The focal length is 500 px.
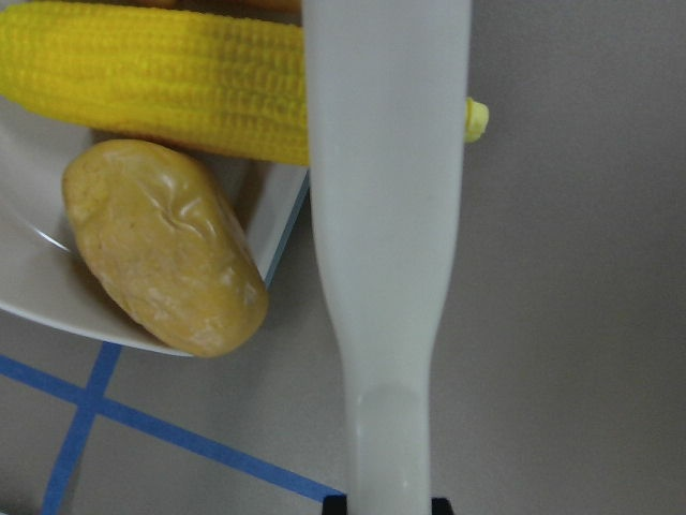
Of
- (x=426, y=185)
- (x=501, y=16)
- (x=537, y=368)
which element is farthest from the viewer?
(x=537, y=368)

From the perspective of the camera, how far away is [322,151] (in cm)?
10.8

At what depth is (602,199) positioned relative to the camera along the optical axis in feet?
0.796

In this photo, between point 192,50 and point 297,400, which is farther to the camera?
point 297,400

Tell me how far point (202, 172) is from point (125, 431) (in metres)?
0.155

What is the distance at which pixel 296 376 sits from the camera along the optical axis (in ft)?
0.835

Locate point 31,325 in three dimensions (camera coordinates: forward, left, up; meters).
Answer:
(0.250, 0.158, -0.035)

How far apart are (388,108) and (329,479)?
220 millimetres

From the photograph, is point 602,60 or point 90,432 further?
point 90,432

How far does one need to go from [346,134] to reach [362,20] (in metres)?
0.022

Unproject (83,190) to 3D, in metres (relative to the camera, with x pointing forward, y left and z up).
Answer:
(0.179, 0.094, 0.024)

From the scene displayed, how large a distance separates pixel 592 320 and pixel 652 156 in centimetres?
8.5

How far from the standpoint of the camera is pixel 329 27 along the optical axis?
101mm

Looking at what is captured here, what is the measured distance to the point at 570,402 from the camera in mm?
258

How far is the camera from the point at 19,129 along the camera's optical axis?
233 millimetres

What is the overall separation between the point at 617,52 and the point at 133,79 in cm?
21.4

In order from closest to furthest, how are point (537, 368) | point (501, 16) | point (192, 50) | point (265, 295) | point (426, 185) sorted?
point (426, 185) < point (192, 50) < point (265, 295) < point (501, 16) < point (537, 368)

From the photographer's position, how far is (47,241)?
0.237 metres

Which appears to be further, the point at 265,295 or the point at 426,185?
the point at 265,295

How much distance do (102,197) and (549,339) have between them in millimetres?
215

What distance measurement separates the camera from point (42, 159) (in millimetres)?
233

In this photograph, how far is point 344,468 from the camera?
10.36 inches

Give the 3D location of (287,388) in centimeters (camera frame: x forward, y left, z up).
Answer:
(25.6, 2.9, -6.9)
